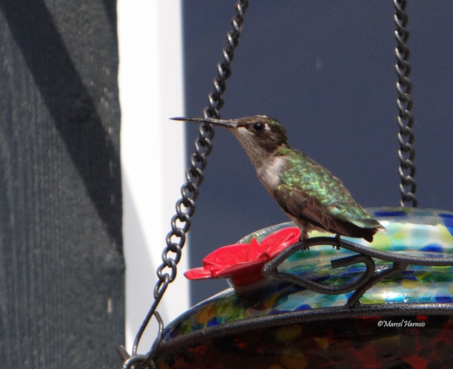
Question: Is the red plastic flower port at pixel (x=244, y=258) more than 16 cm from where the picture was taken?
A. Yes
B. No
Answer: A

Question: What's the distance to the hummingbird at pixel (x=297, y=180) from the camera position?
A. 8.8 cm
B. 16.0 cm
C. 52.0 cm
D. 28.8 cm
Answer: D

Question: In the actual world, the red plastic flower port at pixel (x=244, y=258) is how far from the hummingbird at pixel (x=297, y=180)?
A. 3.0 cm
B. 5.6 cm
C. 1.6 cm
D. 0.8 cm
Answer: A

